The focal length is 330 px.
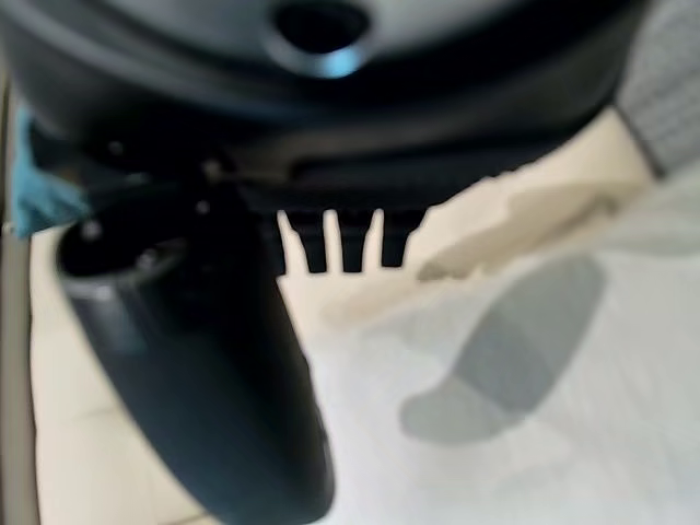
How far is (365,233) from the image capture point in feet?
0.449

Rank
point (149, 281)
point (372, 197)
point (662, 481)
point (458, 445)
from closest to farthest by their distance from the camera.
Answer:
point (149, 281), point (372, 197), point (662, 481), point (458, 445)

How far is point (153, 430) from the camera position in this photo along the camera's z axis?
0.205ft

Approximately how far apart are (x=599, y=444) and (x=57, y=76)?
203 mm

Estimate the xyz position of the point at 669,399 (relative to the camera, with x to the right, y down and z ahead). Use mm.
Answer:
(134, 53, 136)

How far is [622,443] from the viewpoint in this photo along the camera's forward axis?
5.39 inches

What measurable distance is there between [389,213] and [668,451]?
14.3 cm

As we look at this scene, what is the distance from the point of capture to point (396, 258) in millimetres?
144

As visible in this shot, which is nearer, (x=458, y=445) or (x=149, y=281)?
(x=149, y=281)

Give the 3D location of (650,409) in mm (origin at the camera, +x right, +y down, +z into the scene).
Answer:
(127, 57, 138)

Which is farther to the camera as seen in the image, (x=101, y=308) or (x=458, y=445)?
(x=458, y=445)

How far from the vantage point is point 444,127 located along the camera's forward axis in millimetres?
51

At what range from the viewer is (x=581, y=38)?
4.3cm

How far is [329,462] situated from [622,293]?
6.58 inches

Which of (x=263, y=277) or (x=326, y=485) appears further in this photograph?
(x=326, y=485)

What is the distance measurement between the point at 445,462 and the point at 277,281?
0.158m

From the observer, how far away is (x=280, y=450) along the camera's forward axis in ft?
0.227

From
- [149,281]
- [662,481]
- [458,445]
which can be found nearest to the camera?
[149,281]

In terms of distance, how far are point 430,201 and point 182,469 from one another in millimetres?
80

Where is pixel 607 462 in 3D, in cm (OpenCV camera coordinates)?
(10.8, 7.9, 13.7)

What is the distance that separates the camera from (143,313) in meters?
0.051

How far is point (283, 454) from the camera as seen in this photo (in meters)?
0.070
